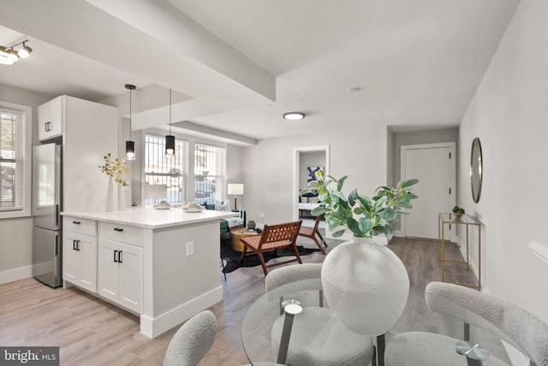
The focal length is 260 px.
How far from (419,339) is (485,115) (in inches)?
107

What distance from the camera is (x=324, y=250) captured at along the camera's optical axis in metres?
4.91

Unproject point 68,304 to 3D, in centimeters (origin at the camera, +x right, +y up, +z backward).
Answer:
(-210, -124, -265)

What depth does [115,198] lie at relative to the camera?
314 centimetres

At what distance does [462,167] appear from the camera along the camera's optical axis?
4594 millimetres

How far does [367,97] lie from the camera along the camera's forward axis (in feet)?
11.9

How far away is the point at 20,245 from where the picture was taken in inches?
133

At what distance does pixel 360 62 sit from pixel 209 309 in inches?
112

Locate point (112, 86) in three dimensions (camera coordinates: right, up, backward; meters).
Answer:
(-2.05, 1.22, -3.29)

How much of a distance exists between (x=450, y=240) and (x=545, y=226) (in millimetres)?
4770

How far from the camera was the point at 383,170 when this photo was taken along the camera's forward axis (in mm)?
5234

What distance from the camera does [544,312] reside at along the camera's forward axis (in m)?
1.36

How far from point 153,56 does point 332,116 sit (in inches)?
136

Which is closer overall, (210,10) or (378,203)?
(378,203)

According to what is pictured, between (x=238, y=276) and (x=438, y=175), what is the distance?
4714 mm

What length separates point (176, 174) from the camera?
5.54 m

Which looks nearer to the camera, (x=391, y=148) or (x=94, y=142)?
(x=94, y=142)

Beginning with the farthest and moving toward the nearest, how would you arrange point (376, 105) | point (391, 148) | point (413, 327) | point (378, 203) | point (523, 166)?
point (391, 148) → point (376, 105) → point (523, 166) → point (413, 327) → point (378, 203)

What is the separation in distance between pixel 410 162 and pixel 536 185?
4630 millimetres

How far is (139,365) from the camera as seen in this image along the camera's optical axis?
175 cm

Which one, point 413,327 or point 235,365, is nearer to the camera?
point 413,327

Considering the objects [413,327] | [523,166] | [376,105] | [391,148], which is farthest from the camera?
[391,148]

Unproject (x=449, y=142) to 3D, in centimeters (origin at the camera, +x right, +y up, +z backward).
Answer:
(366, 85, -539)
